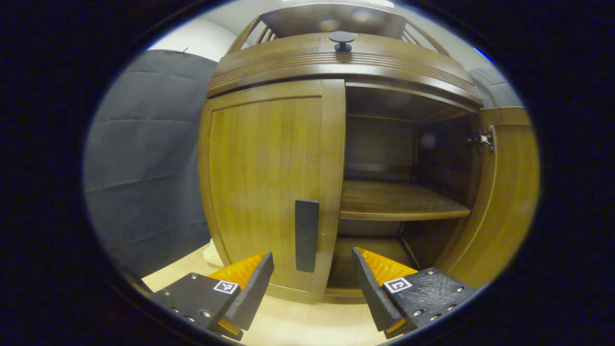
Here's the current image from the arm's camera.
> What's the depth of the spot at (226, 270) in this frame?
Approximately 3.5 in.
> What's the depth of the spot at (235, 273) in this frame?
Approximately 3.5 in.
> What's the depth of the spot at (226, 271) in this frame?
Approximately 3.5 in.
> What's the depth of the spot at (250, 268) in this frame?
Approximately 4.0 in.
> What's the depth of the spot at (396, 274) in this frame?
Approximately 3.1 in.
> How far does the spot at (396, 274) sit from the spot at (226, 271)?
About 5.3 in apart.
